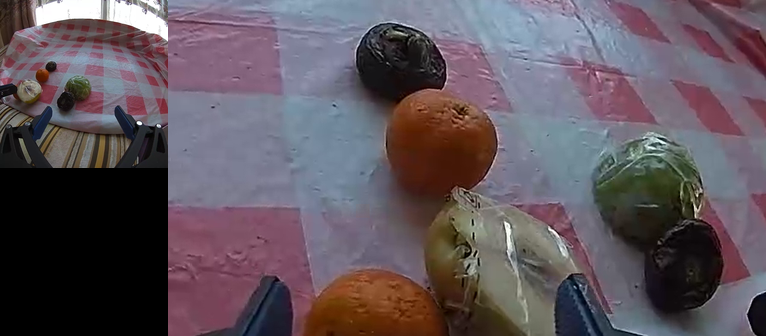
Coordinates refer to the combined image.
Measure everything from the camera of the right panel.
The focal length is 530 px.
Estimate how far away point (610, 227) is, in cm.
22.8
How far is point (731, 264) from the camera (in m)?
0.242
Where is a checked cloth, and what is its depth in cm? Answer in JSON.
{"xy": [219, 136], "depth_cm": 18.5}
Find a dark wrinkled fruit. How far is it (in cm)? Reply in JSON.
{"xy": [399, 58], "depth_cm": 22.4}
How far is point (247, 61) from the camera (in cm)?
21.8
